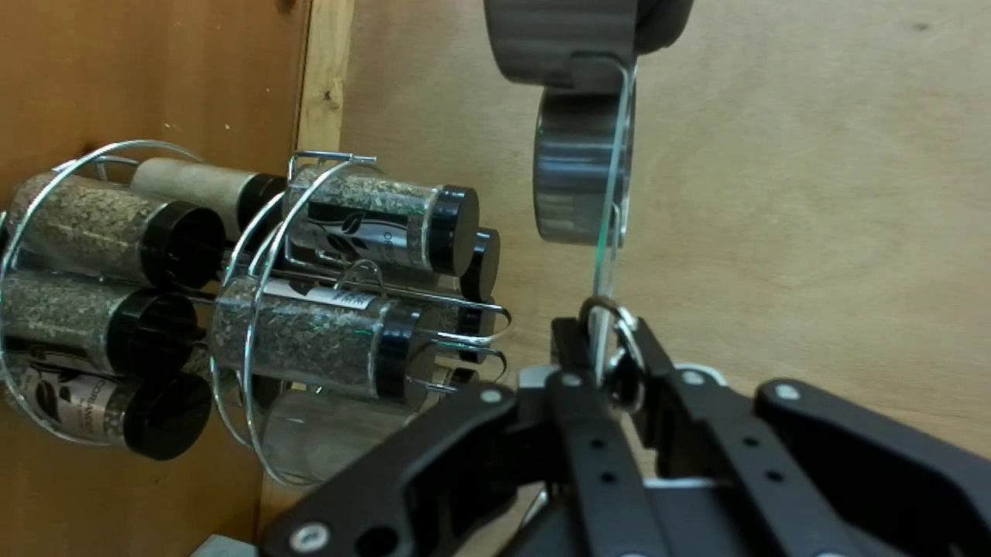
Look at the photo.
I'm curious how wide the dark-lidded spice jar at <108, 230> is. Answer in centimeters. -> approximately 4.1 cm
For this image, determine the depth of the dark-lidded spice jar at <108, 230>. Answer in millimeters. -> approximately 268 mm
